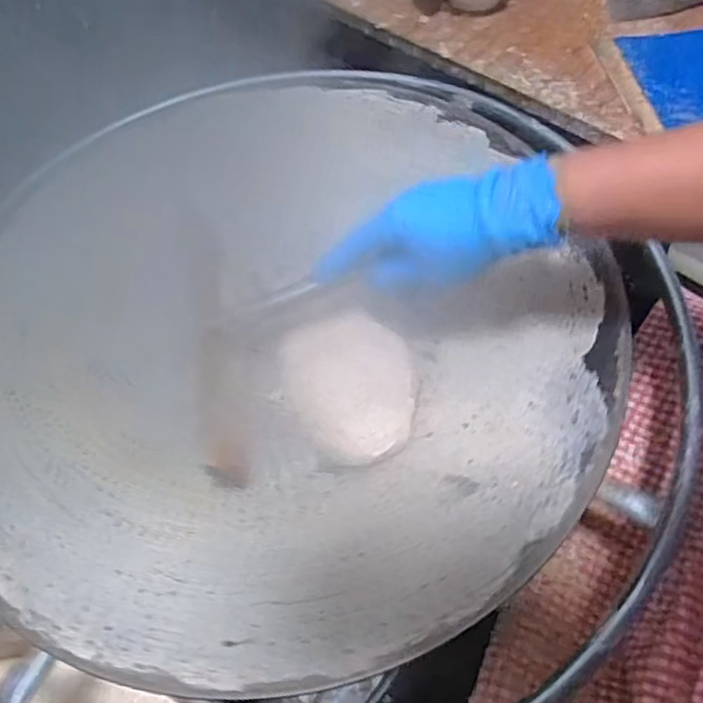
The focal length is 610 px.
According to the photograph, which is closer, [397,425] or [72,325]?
[397,425]

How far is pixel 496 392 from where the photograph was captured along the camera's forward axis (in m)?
0.476

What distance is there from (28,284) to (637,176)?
493 mm

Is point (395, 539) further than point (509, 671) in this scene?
No

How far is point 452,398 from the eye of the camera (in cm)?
47.7

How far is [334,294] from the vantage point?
1.640 feet

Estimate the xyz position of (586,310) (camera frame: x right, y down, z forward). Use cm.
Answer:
(19.8, -3.4, 50.2)

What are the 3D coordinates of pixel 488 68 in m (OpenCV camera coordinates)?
(0.158, -0.321, 0.702)

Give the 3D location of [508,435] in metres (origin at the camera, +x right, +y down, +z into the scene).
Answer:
(0.120, 0.065, 0.455)

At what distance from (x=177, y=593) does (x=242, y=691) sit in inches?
3.07

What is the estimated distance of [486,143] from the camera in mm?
614

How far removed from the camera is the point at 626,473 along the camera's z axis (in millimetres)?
558

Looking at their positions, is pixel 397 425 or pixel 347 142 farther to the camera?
pixel 347 142

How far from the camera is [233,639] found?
402 mm

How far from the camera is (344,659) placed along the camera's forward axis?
38.8 cm

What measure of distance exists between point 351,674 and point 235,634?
0.081 meters

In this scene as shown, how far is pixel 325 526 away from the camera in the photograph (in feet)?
1.421

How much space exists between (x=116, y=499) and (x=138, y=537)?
3.6cm

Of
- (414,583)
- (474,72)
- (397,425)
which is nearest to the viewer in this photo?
(414,583)

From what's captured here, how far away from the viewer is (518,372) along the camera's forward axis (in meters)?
0.480

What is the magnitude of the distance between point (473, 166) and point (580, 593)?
0.408 meters

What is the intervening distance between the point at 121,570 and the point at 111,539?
0.080 ft

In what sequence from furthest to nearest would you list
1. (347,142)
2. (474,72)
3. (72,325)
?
(474,72) > (347,142) > (72,325)
